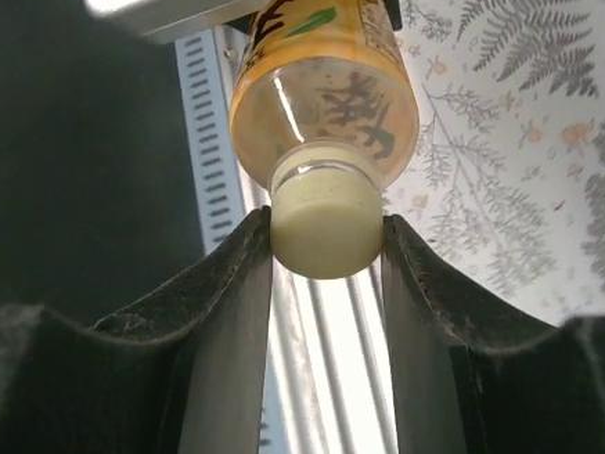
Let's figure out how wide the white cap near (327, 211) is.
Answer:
About 3 centimetres.
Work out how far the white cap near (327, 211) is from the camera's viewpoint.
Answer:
About 13 centimetres.
